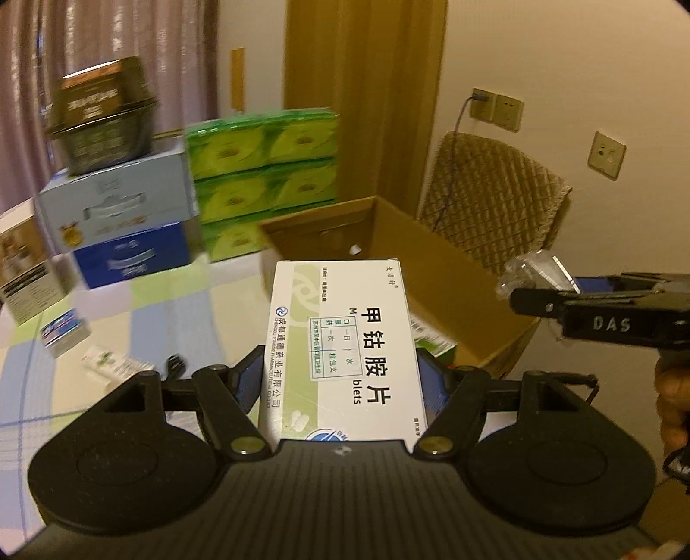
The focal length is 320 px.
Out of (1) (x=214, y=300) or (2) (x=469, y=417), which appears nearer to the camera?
(2) (x=469, y=417)

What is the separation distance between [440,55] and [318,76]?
1.417 feet

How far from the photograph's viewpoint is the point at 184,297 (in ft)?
1.639

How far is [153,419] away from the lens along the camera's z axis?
6.1 cm

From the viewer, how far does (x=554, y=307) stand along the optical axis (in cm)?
16.5

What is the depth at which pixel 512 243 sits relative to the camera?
0.749m

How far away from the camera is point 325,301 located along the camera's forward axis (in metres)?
0.159

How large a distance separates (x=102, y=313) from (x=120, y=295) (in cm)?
5.3

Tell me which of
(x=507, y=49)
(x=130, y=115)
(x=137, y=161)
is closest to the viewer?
(x=130, y=115)

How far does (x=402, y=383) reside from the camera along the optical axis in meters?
0.131

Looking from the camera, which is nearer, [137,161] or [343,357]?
[343,357]

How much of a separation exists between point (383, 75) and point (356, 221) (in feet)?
1.687

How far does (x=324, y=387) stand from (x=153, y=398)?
7.4 centimetres

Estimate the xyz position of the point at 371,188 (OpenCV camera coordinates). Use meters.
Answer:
(0.090, -0.269, 0.972)

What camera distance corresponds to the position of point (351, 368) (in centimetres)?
13.5

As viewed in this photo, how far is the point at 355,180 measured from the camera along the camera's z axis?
0.922 meters

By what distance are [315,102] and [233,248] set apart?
42.2 cm

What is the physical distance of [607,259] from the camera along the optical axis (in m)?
0.589

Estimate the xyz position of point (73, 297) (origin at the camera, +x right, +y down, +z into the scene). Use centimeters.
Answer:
(-52.3, 4.3, 46.4)

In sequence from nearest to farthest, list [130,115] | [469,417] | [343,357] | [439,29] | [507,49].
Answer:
[469,417] → [343,357] → [130,115] → [507,49] → [439,29]

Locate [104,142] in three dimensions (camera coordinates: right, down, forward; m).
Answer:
(-0.378, -0.211, 0.375)

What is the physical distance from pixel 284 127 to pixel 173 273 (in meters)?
0.334

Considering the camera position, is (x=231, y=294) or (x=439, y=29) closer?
(x=231, y=294)
